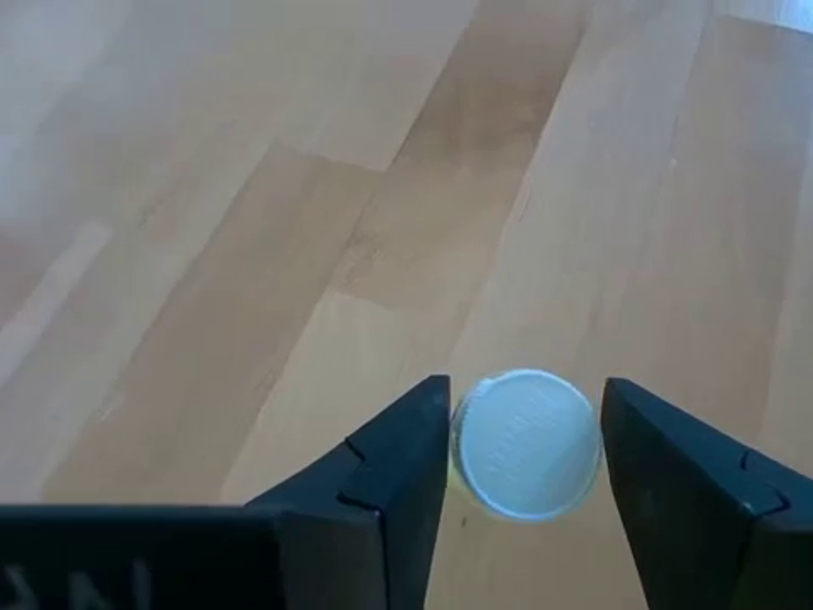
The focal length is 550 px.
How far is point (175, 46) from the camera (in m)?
0.232
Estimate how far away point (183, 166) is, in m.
0.205
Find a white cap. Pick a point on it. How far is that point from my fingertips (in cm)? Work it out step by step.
Where the fingertips would meet: at (530, 406), depth ≈ 11.0 cm
White cap: at (525, 426), depth ≈ 10.1 cm
Forward = object depth - fingertip depth = 10.1 - 11.0 = -0.9 cm
Right of the fingertips ≈ -0.1 cm
Down from the fingertips ≈ 0.2 cm
Straight-line distance = √(forward² + right² + down²) = √((-0.9)² + (-0.1)² + 0.2²) = 0.9 cm
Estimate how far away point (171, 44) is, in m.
0.233
